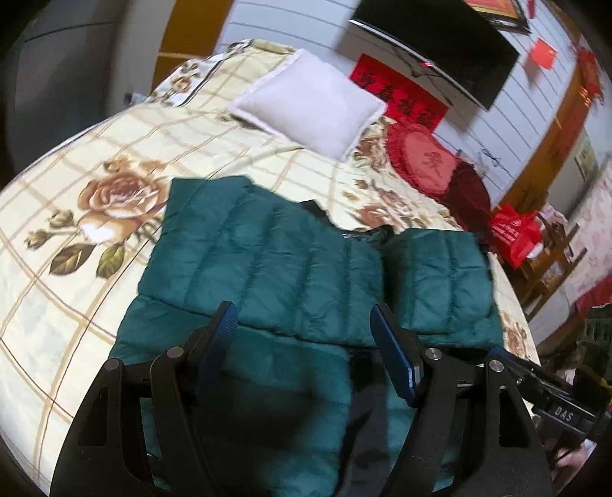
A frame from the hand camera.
The surface at (181, 353): more than 4 in from the lens or not? Yes or no?
no

So is the surface at (327, 164) further from the camera than 10 in, would you say? Yes or no?
yes

Tell me the distance from the viewpoint to the surface at (356, 106).
26.4 in

Determine whether the surface at (195, 352) or the surface at (268, 346) is closer to the camera.
the surface at (195, 352)

Let me know the depth of the surface at (201, 199).
9.8 in

